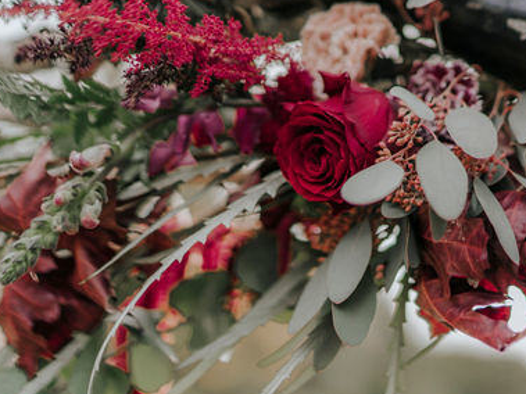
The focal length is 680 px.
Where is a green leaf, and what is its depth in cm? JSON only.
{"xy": [239, 330], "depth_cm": 31.5}
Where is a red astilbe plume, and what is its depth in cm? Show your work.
Position in the image: (165, 40)
Edge pixels: (54, 10), (279, 57)
Size in the image = √((279 - 54)² + (57 - 10)²) = 230 px
True size ≈ 9.9 cm
Distance = focal length · true size / size in the image = 680 · 9.9 / 230 = 29.3 cm
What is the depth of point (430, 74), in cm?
33.7
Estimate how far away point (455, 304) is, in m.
0.295
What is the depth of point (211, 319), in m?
0.358
